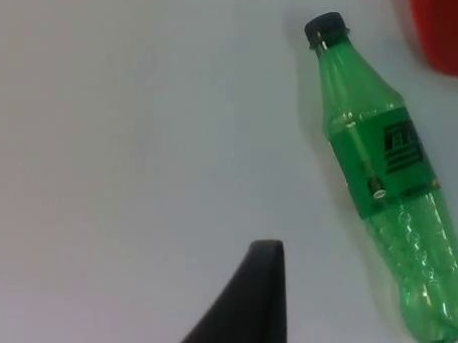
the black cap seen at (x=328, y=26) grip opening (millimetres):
18
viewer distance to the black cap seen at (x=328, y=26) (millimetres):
441
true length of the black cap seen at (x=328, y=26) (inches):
1.1
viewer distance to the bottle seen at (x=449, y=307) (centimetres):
39.8
